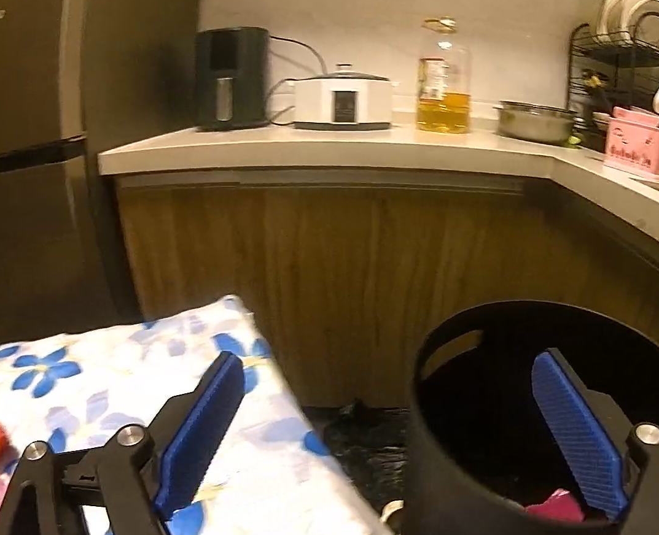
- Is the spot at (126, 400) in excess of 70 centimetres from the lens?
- no
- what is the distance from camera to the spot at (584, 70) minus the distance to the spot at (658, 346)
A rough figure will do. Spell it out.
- seventy-three centimetres
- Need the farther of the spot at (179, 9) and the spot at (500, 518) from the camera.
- the spot at (179, 9)
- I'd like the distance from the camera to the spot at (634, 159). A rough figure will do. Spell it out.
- fifty-five centimetres
